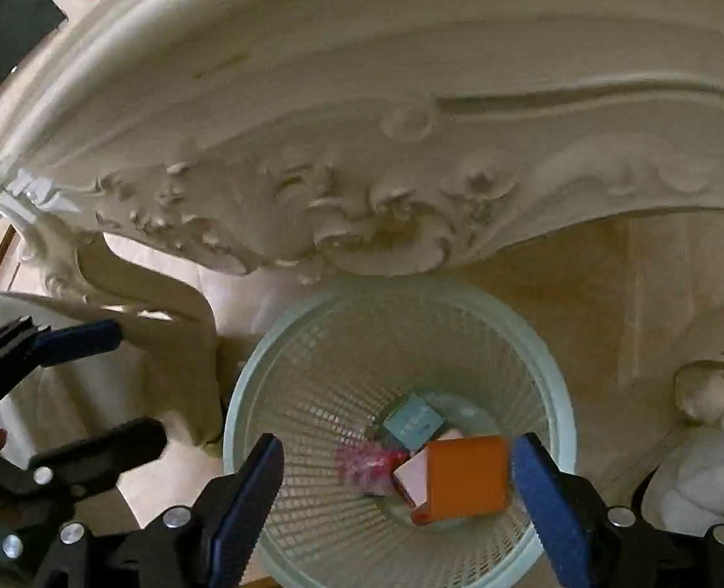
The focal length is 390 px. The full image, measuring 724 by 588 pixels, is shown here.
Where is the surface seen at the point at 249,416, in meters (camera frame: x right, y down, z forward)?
(-0.091, 0.095, 0.291)

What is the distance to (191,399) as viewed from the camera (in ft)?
1.535

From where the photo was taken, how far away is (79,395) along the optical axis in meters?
0.303

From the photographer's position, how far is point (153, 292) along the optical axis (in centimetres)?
47.2

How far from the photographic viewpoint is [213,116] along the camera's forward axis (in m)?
0.122

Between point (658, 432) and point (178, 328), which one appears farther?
point (178, 328)

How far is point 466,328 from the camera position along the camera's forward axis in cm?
28.2

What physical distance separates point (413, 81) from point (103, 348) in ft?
0.646

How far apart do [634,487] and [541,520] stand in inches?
15.06

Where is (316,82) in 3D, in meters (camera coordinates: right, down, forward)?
(-0.015, -0.065, 0.107)

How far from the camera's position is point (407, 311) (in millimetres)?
302

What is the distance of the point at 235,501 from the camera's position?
77mm

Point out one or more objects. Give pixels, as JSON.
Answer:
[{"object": "orange box", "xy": [466, 478]}]

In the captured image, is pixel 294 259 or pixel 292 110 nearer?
pixel 292 110

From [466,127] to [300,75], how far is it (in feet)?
0.194

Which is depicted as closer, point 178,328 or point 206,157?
point 206,157

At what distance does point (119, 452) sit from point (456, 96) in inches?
6.14

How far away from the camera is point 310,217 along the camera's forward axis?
0.191 m
